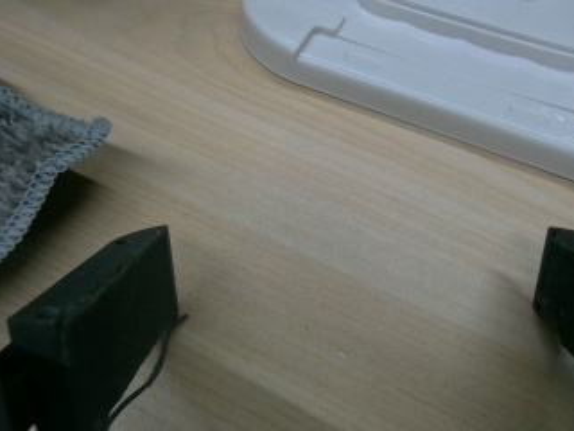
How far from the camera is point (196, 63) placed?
143mm

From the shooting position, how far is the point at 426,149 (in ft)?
0.384

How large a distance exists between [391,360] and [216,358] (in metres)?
0.042

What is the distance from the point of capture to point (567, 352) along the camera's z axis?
8.7 centimetres

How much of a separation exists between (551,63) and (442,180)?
0.057m

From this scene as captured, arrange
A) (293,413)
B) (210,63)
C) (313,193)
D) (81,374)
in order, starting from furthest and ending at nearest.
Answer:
(210,63) → (313,193) → (293,413) → (81,374)

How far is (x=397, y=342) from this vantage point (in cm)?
9.2

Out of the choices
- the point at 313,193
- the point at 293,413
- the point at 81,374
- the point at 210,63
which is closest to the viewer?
the point at 81,374

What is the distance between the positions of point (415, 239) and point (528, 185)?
3.9 cm

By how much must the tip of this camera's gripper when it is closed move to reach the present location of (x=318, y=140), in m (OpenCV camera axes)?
(-0.009, -0.030, 0.011)

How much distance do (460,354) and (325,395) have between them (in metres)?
0.033

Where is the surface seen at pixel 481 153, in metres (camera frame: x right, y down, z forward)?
(0.060, -0.019, 0.115)

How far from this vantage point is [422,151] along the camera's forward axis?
0.383 ft

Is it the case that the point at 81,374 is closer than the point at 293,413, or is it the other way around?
the point at 81,374

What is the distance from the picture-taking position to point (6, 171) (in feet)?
0.339

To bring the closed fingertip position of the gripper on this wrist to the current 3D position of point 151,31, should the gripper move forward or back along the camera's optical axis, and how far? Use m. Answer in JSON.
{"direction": "forward", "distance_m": 0.042}

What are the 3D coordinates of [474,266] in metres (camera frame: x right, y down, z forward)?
(0.049, 0.013, 0.099)

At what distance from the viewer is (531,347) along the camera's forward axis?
0.088 meters

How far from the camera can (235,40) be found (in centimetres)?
14.7

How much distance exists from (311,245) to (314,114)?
0.153ft

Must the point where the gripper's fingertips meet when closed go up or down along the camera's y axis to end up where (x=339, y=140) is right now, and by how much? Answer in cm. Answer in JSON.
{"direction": "up", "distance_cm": 3.0}

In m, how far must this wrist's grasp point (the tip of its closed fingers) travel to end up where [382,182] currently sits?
0.019

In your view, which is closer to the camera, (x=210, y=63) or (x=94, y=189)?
(x=94, y=189)

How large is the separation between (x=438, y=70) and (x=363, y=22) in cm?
3.4

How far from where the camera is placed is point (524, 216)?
0.104 m

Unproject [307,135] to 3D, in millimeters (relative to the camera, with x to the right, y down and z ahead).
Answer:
(7, -25, 123)
